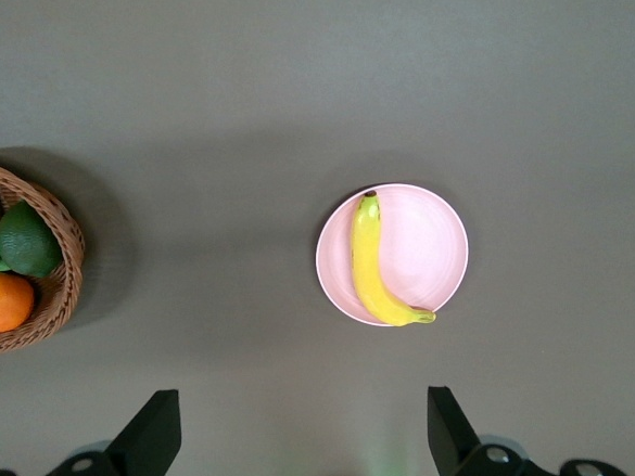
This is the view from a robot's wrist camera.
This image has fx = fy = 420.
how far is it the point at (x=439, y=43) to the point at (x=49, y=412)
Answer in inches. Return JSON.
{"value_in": 29.9}
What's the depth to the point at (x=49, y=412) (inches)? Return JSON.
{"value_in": 25.6}
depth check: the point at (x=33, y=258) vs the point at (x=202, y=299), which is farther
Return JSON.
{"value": "point at (x=202, y=299)"}
